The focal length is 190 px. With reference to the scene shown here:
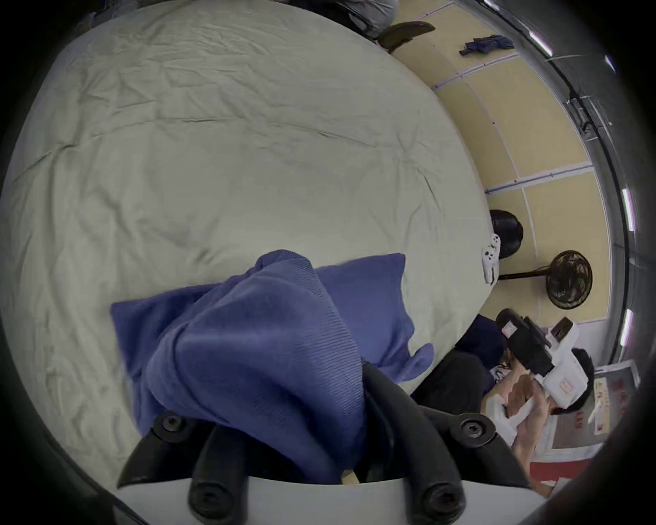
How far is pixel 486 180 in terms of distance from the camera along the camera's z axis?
38.01 inches

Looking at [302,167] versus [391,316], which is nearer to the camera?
[302,167]

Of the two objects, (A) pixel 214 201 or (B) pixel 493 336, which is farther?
(B) pixel 493 336

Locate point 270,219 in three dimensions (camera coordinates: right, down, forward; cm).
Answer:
(-5.4, -4.1, 17.3)

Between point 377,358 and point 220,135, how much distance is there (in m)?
0.302

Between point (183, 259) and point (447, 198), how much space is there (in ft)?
1.723

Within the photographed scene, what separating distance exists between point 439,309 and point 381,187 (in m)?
0.251

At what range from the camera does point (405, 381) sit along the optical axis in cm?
26.0

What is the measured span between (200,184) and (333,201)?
142 mm

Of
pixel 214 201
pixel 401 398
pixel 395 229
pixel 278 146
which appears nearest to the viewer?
pixel 401 398

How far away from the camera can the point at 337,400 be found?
6.0 cm

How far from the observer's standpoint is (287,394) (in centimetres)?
6.2

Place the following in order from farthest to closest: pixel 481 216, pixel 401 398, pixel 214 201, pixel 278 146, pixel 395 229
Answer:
1. pixel 481 216
2. pixel 395 229
3. pixel 278 146
4. pixel 214 201
5. pixel 401 398

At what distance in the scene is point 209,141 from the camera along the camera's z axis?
0.468ft

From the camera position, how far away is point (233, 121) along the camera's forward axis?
156 mm

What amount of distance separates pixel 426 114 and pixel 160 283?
794mm

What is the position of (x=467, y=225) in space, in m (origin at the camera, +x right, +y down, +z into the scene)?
(0.418, -0.116, 0.482)

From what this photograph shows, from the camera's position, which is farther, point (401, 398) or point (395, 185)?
point (395, 185)

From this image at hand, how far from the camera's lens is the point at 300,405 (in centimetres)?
6.1

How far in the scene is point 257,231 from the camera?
6.50 inches

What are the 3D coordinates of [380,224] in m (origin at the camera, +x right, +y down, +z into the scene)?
(0.070, -0.053, 0.253)

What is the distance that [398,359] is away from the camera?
0.223m
